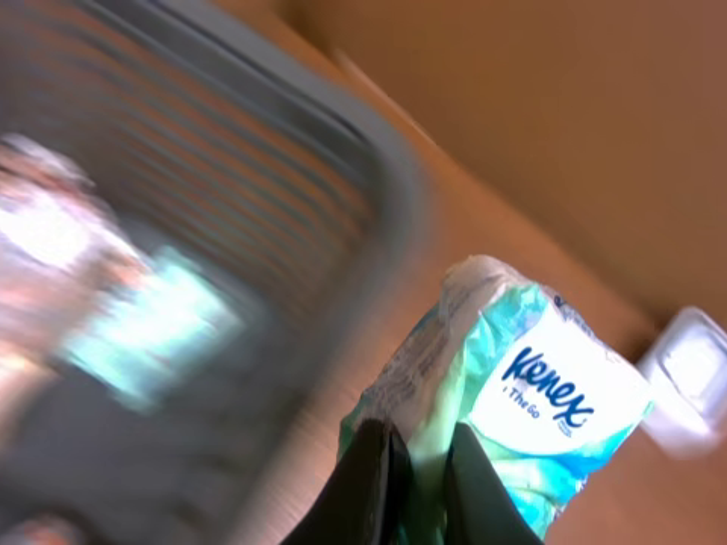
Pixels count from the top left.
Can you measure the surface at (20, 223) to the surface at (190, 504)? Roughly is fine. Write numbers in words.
twenty-five centimetres

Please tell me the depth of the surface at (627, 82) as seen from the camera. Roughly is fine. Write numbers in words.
forty-seven centimetres

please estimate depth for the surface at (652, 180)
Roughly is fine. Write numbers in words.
fifty-two centimetres

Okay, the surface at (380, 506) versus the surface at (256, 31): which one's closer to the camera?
the surface at (380, 506)

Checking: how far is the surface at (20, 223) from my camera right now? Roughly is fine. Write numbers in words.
thirty-seven centimetres

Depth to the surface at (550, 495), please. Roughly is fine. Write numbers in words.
ten centimetres

